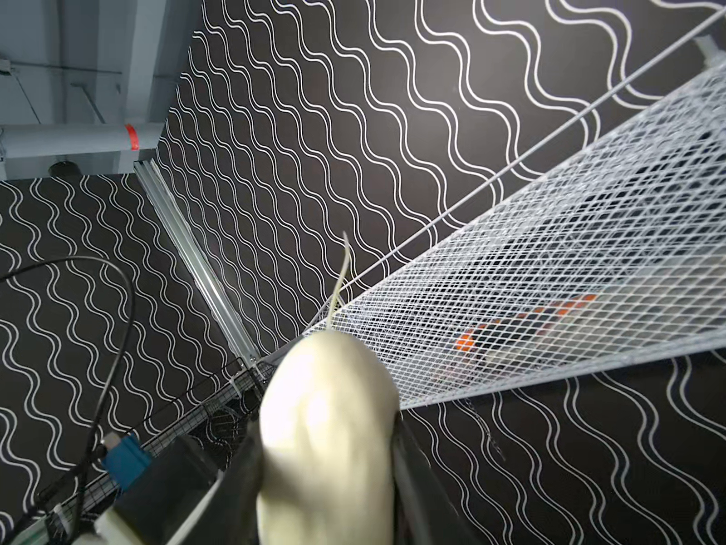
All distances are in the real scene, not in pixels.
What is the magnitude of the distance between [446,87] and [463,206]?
0.384ft

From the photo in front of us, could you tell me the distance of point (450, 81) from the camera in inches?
12.67

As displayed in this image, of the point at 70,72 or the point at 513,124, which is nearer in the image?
the point at 513,124

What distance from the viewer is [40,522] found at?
1.224 feet

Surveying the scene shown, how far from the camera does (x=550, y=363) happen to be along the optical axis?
20.8 cm

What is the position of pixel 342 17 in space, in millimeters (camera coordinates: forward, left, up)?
(360, 26, 289)

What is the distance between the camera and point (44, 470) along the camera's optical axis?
407 mm

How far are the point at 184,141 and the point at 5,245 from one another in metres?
0.361

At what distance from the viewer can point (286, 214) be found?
0.513 meters

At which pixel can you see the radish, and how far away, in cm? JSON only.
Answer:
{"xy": [326, 438], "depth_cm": 7.7}

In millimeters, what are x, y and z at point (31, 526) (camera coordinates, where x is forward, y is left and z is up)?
(366, 448, -323)

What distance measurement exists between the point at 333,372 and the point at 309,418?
0.013 meters

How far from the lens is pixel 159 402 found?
0.540 meters

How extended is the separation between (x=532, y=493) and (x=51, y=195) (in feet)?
3.049

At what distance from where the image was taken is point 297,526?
7.4 centimetres

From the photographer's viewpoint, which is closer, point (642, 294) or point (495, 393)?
point (642, 294)

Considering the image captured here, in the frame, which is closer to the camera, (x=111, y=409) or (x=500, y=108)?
(x=500, y=108)

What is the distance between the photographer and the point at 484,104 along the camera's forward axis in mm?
312
